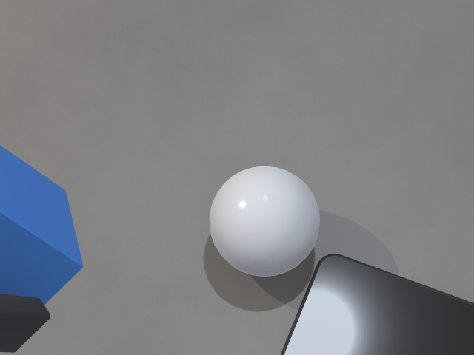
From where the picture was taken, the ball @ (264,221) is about 25.6 in away.
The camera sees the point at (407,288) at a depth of 26.9 in.
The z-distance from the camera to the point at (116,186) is 28.3 in.
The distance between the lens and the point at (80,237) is 27.8 in.
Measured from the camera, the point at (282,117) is 29.0 in away.
